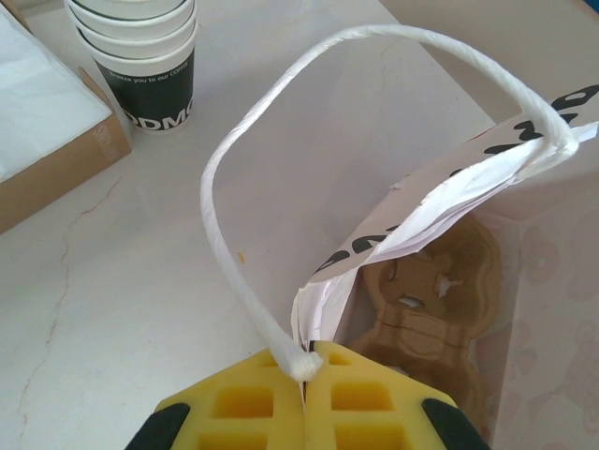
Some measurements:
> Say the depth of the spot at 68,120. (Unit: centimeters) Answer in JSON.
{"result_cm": 29.9}
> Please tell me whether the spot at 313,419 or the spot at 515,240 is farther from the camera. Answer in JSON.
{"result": "spot at 515,240"}
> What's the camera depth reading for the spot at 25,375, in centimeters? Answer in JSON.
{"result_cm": 26.9}
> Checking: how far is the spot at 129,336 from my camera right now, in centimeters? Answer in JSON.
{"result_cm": 29.2}
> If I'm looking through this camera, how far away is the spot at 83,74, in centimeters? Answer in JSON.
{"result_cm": 31.4}
